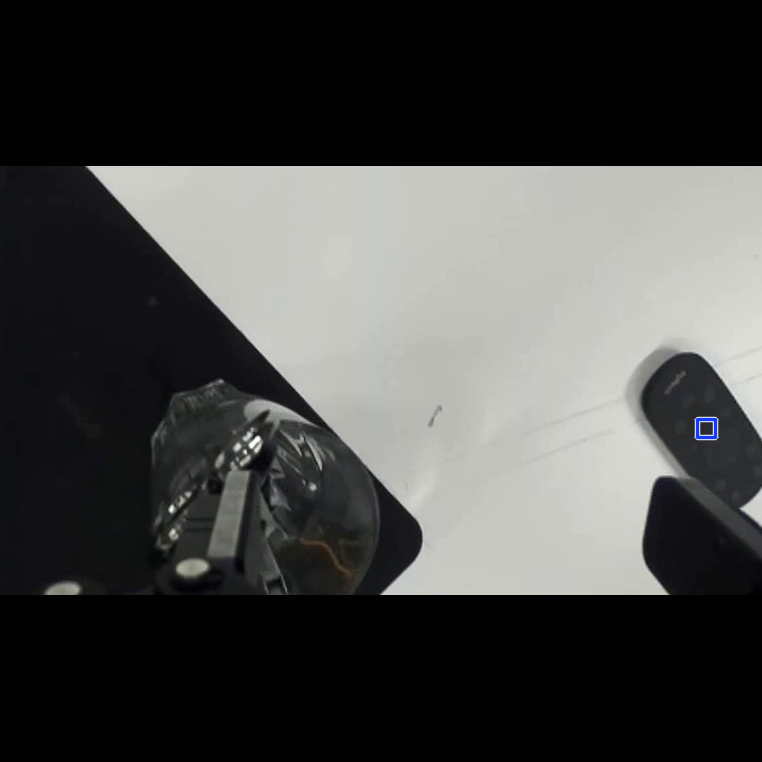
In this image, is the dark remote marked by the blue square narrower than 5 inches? yes
